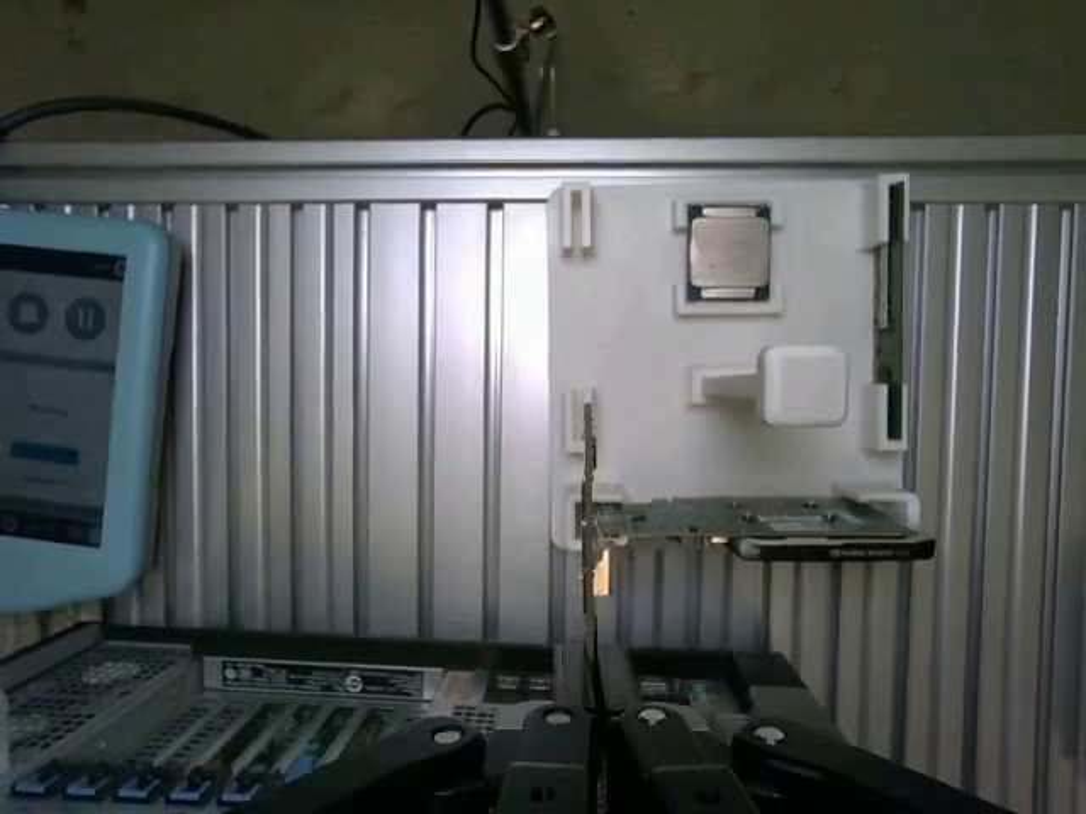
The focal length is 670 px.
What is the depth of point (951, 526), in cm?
37.9
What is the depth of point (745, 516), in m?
0.327
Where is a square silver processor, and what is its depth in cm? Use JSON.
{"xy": [730, 236], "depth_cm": 35.9}
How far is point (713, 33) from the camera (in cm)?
121.5
